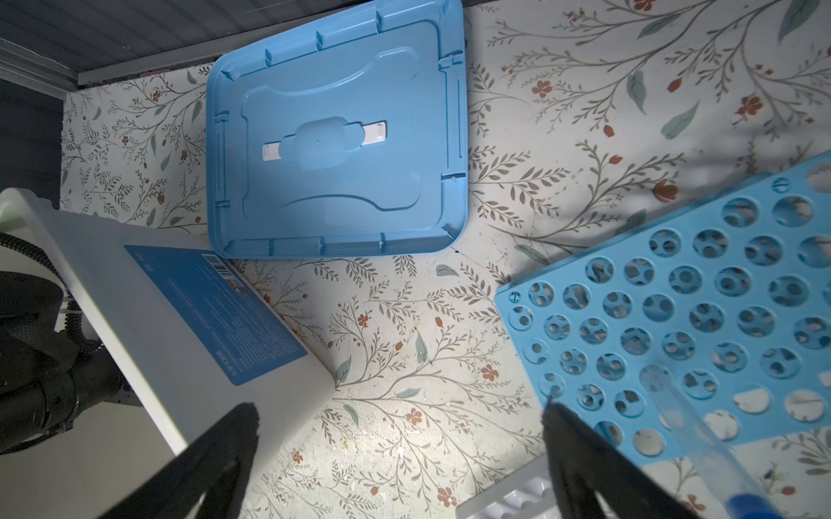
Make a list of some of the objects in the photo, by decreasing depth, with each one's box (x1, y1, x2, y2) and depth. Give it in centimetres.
blue plastic lid: [206, 0, 467, 259], 32.5 cm
clear plastic test tube: [640, 365, 782, 519], 10.3 cm

